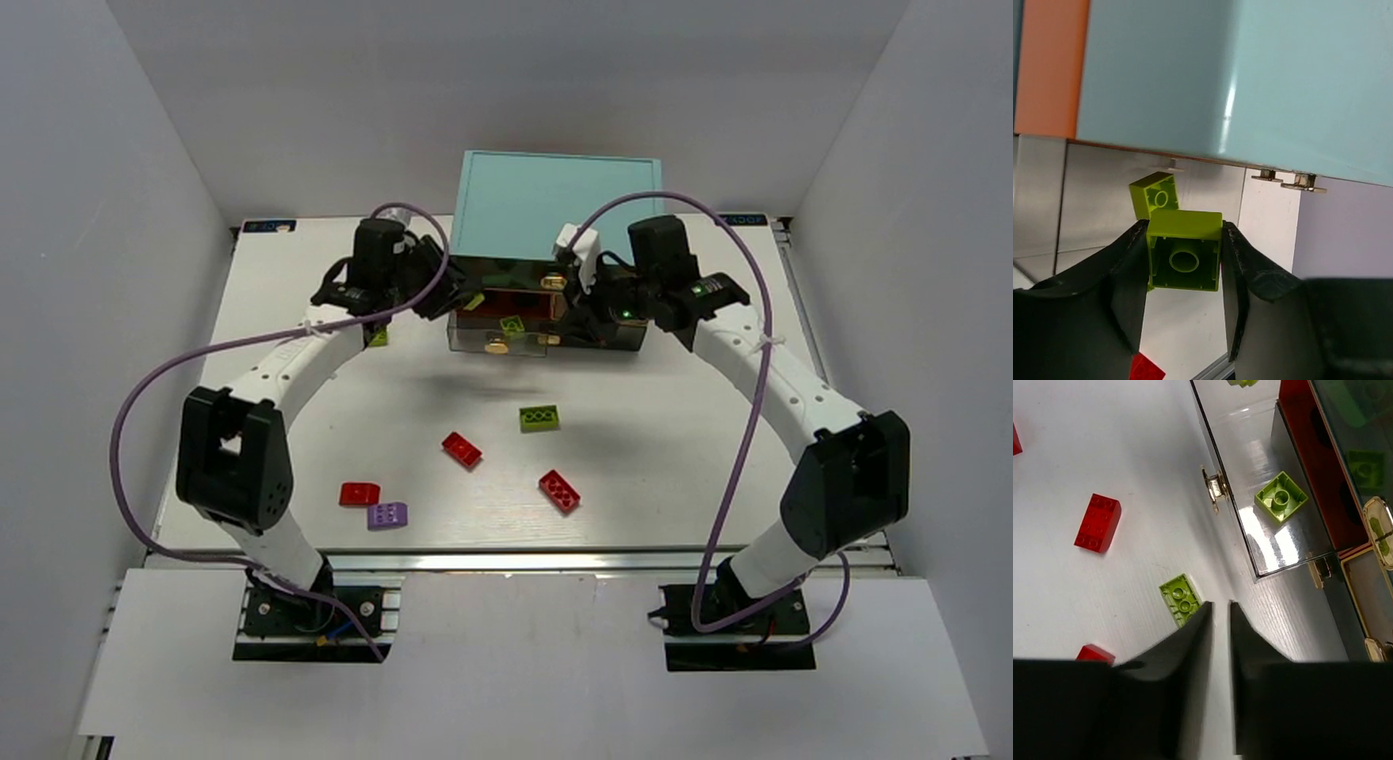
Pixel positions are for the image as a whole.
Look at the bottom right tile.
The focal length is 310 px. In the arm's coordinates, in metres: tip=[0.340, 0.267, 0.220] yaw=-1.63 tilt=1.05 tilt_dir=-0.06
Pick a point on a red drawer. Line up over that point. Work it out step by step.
Red drawer: pixel (1296, 419)
Going straight down, the gripper lands at: (1229, 617)
Offset right in the image ≈ 0.062 m
Offset up in the image ≈ 0.178 m
Image right, in the arm's axes = (cos(yaw), sin(yaw)) = (cos(-1.63), sin(-1.63)) = (-0.059, -0.998)
Image up, in the arm's axes = (-sin(yaw), cos(yaw)) = (0.998, -0.059)
Move = offset right × image right + offset up × image up = 0.062 × (-0.059, -0.998) + 0.178 × (0.998, -0.059) = (0.174, -0.072) m
New position = tip + move = (0.340, 0.267) + (0.174, -0.072) = (0.514, 0.195) m
Distance to move = √(0.174² + (-0.072)²) = 0.188 m
Lined up before moving (within 0.02 m)? 0.188 ≥ 0.02, so no
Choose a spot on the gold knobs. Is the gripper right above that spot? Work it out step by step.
Gold knobs: pixel (1384, 525)
Going straight down, the gripper lands at: (1229, 617)
Offset right in the image ≈ 0.082 m
Offset up in the image ≈ 0.043 m
Image right, in the arm's axes = (cos(yaw), sin(yaw)) = (cos(-1.63), sin(-1.63)) = (-0.059, -0.998)
Image up, in the arm's axes = (-sin(yaw), cos(yaw)) = (0.998, -0.059)
Move = offset right × image right + offset up × image up = 0.082 × (-0.059, -0.998) + 0.043 × (0.998, -0.059) = (0.038, -0.084) m
New position = tip + move = (0.340, 0.267) + (0.038, -0.084) = (0.378, 0.183) m
Distance to move = √(0.038² + (-0.084)²) = 0.092 m
Lined up (within 0.02 m)? 0.092 ≥ 0.02, so no
